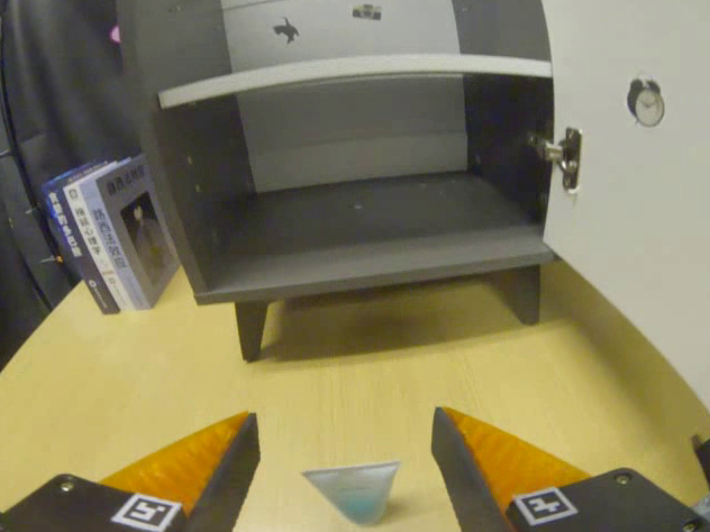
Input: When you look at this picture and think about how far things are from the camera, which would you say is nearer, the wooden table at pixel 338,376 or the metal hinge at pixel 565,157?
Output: metal hinge
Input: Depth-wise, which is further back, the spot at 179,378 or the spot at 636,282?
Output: spot at 179,378
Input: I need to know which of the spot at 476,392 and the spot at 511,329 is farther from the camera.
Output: spot at 511,329
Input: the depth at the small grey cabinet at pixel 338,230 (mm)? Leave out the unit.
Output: 413
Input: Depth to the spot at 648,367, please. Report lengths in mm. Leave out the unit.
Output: 326
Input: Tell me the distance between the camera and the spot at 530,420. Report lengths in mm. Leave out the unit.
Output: 304
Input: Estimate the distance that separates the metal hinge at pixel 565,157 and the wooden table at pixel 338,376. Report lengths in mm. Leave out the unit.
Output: 343
